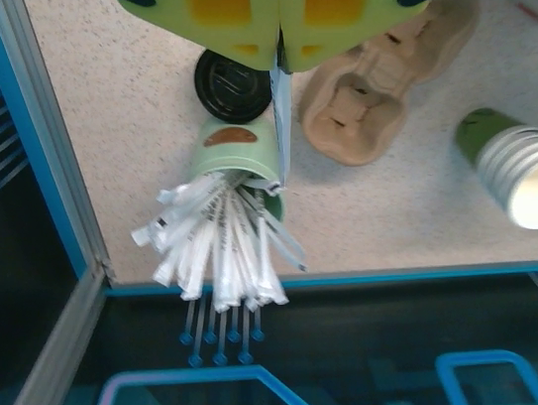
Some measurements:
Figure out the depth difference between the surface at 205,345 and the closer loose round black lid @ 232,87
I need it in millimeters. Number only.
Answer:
163
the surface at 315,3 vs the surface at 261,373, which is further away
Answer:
surface at 261,373
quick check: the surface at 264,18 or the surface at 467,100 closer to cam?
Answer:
surface at 264,18
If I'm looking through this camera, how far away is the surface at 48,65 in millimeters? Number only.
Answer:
458
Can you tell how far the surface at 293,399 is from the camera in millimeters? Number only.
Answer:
525
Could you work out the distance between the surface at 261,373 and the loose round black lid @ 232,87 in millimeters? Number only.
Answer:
393
